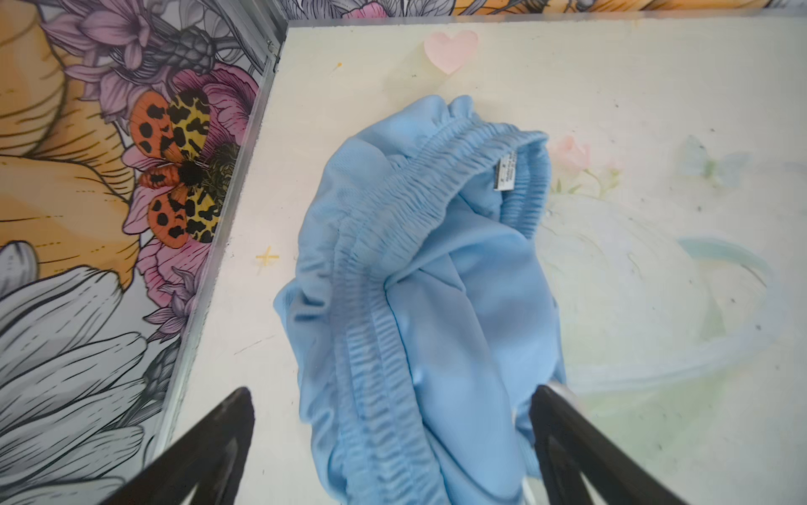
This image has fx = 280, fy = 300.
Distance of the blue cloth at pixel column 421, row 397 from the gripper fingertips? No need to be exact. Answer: About 5cm straight-line.
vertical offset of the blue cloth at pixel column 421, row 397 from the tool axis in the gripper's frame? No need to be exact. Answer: Shift 3cm down.
